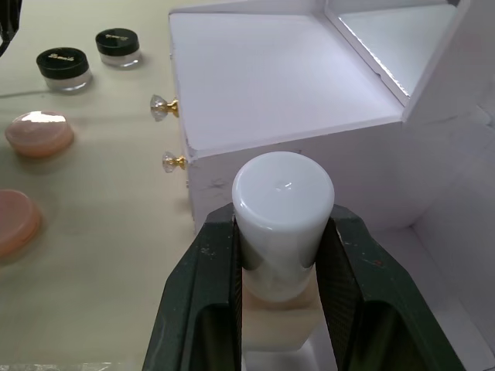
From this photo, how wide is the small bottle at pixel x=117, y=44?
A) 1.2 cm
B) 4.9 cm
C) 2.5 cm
B
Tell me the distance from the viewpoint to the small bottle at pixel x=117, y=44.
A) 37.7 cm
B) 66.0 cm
A
